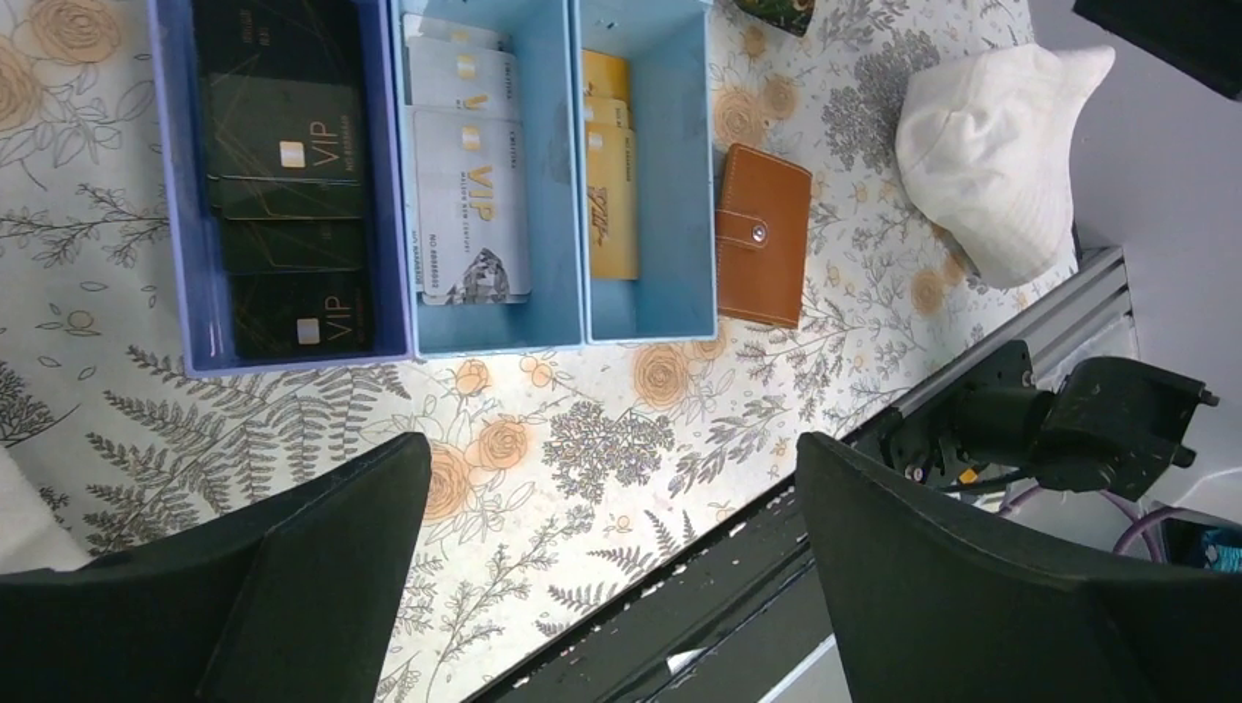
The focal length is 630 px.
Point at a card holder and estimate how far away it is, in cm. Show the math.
Pixel: (765, 198)
Edges: (753, 320), (768, 153)
Span in pixels = √((768 − 753)² + (320 − 153)²) = 168 px
Real span ≈ 10.4 cm
Distance = focal length × real span ÷ span in pixels = 630 × 10.4 ÷ 168 = 39.0 cm
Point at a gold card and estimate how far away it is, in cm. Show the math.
Pixel: (610, 139)
Edges: (609, 126), (614, 278)
Span in pixels = √((614 − 609)² + (278 − 126)²) = 152 px
Real span ≈ 8.4 cm
Distance = focal length × real span ÷ span in pixels = 630 × 8.4 ÷ 152 = 34.8 cm
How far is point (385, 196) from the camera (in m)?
0.25
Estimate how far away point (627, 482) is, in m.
0.37
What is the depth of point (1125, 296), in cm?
66.7
